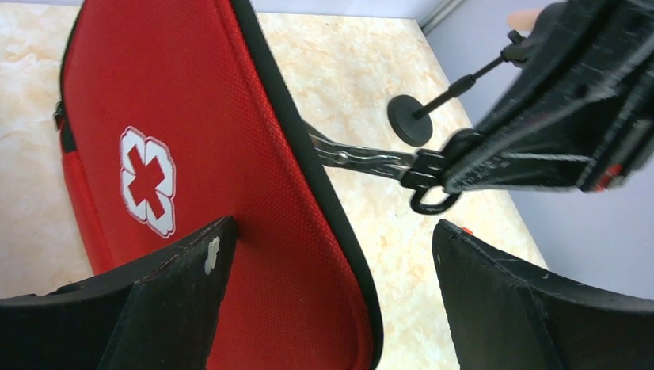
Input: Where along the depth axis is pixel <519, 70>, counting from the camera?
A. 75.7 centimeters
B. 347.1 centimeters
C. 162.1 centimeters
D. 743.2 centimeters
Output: A. 75.7 centimeters
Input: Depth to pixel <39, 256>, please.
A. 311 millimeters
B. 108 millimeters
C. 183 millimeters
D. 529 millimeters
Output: A. 311 millimeters
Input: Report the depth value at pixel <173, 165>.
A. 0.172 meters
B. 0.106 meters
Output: A. 0.172 meters
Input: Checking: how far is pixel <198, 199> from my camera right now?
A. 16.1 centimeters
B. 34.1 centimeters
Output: A. 16.1 centimeters
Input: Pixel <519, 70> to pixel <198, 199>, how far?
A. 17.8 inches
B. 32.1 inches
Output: B. 32.1 inches
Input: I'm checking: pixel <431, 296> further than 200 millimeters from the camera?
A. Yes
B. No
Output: A. Yes
